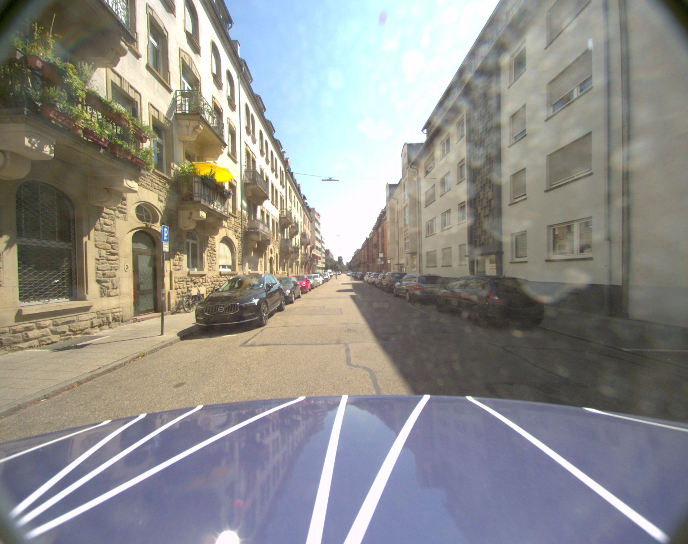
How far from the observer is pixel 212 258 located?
499 inches

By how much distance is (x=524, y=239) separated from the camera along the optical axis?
36.7 ft

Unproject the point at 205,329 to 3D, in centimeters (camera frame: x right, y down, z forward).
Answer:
(-384, 150, 663)

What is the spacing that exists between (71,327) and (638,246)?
591 inches

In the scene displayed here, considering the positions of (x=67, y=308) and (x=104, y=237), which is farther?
(x=104, y=237)

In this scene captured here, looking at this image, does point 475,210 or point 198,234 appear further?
point 475,210

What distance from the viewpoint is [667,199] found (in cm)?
611

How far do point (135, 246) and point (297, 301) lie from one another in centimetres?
780

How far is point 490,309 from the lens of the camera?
6.44 m

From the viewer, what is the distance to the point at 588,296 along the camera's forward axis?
8145 mm

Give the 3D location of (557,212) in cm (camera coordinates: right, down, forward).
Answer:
(806, -235, 918)

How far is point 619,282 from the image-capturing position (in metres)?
7.20

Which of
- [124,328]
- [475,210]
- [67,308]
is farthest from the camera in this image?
[475,210]

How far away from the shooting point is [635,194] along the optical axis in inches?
267

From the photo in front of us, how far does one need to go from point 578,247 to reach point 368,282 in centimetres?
2472

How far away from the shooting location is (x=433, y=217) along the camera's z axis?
21.0 meters

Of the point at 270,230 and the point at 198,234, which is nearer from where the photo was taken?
the point at 198,234

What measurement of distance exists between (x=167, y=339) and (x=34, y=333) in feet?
7.68

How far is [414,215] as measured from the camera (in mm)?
25234

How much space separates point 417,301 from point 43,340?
13.1m

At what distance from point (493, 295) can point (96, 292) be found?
10.8 metres

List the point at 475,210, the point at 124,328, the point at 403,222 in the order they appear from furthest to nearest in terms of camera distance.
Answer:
the point at 403,222, the point at 475,210, the point at 124,328

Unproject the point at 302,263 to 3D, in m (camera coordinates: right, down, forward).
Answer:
(-7.88, -2.09, 44.78)
